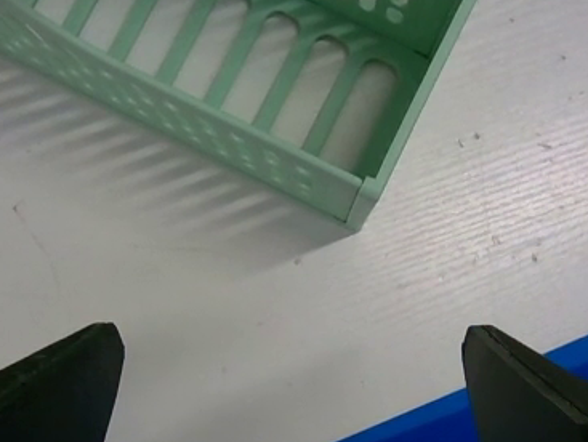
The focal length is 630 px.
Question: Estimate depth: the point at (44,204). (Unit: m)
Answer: 0.270

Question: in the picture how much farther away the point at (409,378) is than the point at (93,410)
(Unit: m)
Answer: 0.122

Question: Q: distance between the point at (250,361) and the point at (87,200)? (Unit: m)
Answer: 0.097

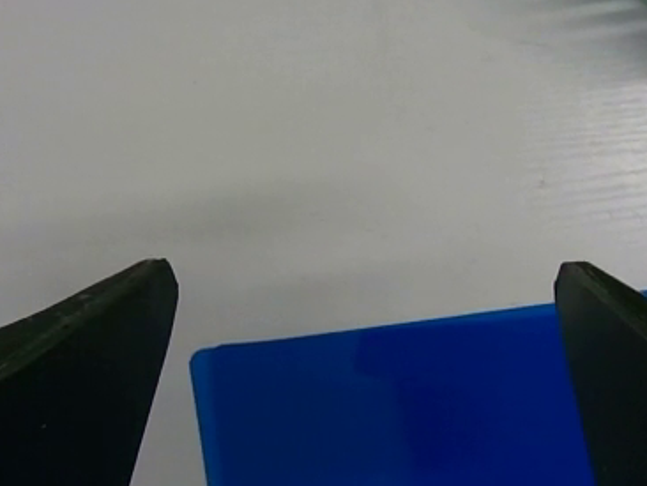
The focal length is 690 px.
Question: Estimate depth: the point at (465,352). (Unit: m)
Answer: 0.262

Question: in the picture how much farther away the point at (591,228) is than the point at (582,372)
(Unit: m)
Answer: 0.120

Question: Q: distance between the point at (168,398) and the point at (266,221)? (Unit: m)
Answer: 0.083

